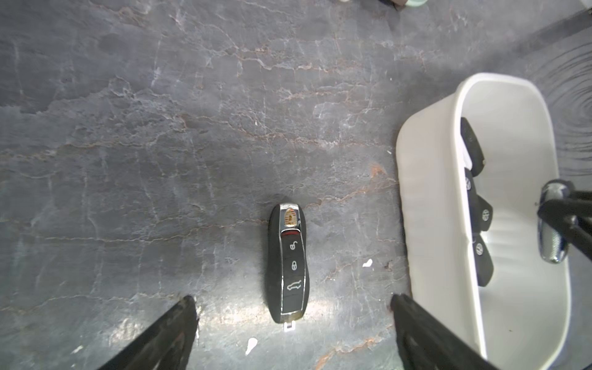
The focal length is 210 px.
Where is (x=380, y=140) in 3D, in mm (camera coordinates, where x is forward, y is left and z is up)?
(206, -87, 43)

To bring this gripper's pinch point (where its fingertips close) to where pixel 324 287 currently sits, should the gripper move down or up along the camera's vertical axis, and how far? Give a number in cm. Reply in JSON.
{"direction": "down", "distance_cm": 2.9}

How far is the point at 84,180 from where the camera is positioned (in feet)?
0.39

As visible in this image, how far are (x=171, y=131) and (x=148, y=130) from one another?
12 millimetres

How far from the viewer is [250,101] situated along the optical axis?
15.7 cm

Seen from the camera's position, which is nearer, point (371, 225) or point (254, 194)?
point (254, 194)

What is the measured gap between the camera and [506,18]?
0.32 meters

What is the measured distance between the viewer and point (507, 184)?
0.801 ft

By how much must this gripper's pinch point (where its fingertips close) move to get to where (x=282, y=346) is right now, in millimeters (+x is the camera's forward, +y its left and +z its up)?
(64, 9, -64)

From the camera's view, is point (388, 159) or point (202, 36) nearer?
point (202, 36)

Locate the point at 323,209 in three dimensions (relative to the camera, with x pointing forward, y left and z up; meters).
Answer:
(0.177, -0.025, -0.018)

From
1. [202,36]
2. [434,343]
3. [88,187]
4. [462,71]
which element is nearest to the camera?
[434,343]

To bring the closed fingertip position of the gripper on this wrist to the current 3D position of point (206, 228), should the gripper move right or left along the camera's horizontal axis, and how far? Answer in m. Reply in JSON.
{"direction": "left", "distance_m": 0.059}

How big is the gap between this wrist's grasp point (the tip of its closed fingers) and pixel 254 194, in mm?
80

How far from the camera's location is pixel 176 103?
13.8 cm

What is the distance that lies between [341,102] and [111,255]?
19.9 cm

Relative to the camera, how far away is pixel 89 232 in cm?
11.8

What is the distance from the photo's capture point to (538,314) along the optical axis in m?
0.22

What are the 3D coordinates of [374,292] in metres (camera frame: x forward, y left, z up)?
(0.195, -0.077, -0.093)

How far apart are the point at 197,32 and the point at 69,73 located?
7.7 centimetres

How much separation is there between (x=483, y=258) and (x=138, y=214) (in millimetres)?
339

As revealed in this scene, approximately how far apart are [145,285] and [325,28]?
0.23 m

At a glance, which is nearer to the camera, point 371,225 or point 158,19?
point 158,19

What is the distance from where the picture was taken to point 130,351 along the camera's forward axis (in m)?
0.06

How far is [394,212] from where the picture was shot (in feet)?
0.69

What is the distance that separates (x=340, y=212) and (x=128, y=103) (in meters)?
0.17

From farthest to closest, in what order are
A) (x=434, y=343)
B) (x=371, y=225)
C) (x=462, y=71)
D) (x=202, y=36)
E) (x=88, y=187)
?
1. (x=462, y=71)
2. (x=371, y=225)
3. (x=202, y=36)
4. (x=88, y=187)
5. (x=434, y=343)
